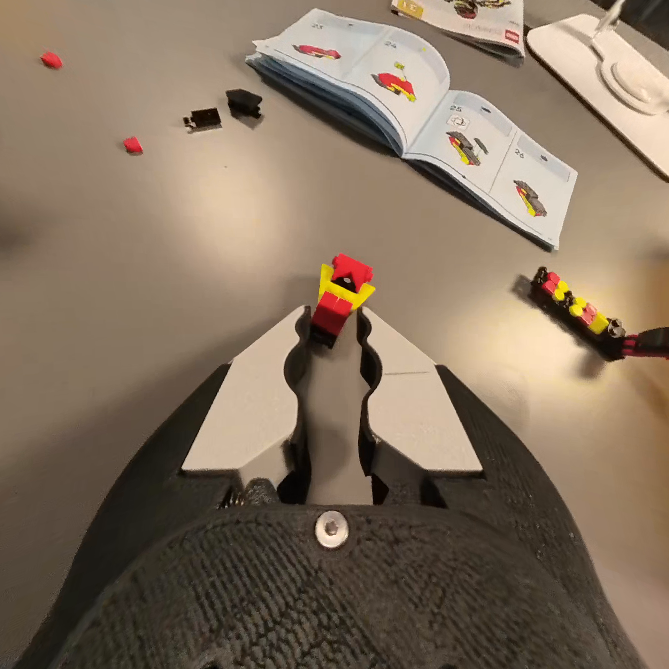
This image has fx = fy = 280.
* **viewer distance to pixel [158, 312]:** 14.1cm.
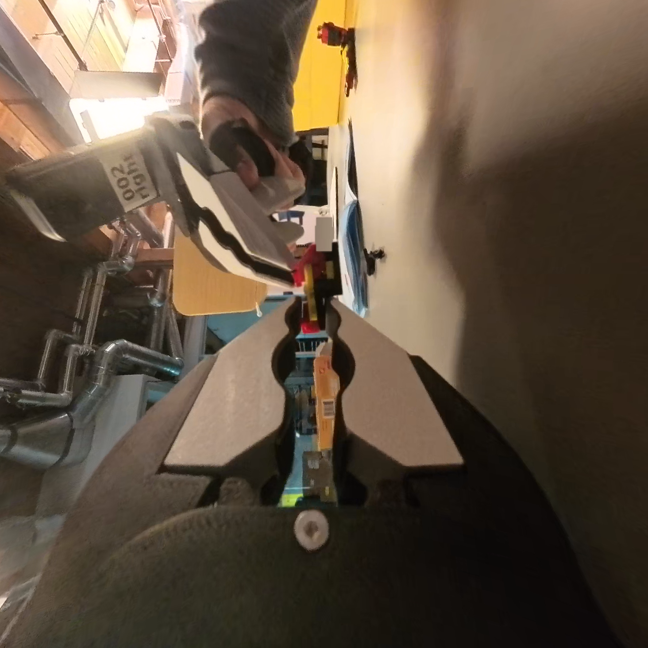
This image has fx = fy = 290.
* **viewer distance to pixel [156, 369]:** 332.5cm.
